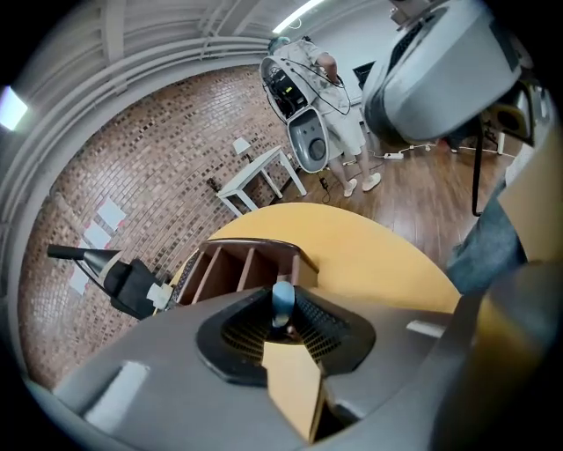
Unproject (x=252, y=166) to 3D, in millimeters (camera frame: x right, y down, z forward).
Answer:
(-328, -656, 1443)

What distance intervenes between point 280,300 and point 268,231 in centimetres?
24.7

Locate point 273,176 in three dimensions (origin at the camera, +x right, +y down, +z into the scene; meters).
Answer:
(-0.141, -0.806, 2.193)

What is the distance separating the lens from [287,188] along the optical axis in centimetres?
238.9

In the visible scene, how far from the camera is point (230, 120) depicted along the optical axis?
159.0 cm

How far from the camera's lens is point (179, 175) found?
126.6 centimetres

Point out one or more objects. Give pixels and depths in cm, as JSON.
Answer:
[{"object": "knife", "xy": [282, 298], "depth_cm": 10.1}]

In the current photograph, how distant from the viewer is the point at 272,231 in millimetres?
333

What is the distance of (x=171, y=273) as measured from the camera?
4.154ft

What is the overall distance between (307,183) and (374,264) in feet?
6.996

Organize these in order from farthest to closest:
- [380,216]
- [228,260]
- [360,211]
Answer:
1. [360,211]
2. [380,216]
3. [228,260]

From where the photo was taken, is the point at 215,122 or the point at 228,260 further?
the point at 215,122

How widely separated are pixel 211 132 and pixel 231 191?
1.018m

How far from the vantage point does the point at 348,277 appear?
15.8 centimetres

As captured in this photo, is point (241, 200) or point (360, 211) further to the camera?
point (241, 200)

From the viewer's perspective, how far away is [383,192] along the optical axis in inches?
46.04

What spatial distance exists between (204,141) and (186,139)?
224mm

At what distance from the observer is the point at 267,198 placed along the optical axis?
7.038 ft
